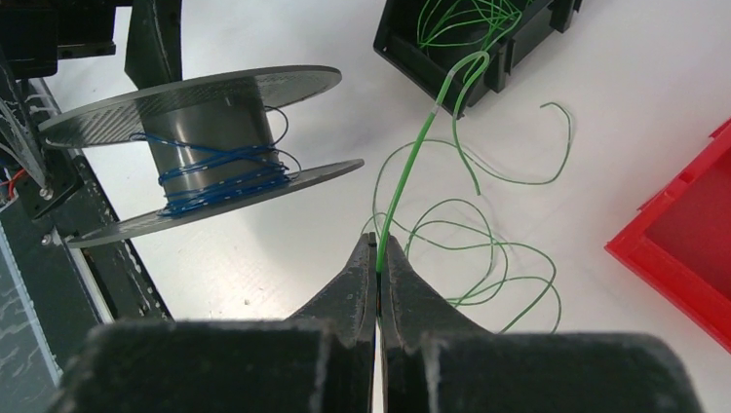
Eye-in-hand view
Q1. Report the depth value at point (8, 343).
A1. ~17.8 inches

Q2. Report the depth value at point (499, 194).
A2. ~14.6 inches

Q3. Report the depth value at point (156, 93).
A3. ~8.1 inches

Q4. Report the depth value at point (447, 235).
A4. ~14.7 inches

Q5. Report the depth value at point (20, 96).
A5. ~8.2 inches

